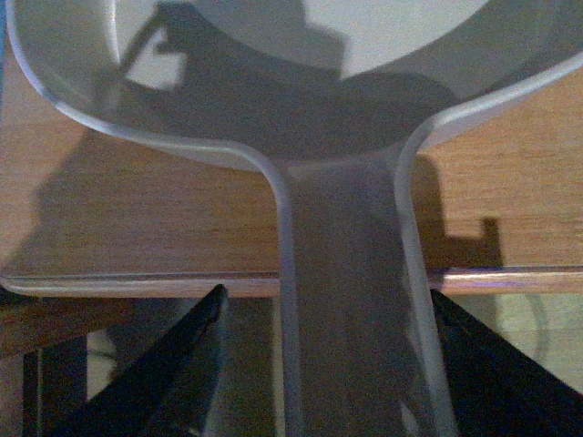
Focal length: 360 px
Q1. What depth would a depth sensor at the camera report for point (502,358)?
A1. Maybe 7.2 cm.

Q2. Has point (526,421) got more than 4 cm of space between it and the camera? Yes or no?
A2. yes

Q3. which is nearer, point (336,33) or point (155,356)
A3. Pretty sure it's point (155,356).

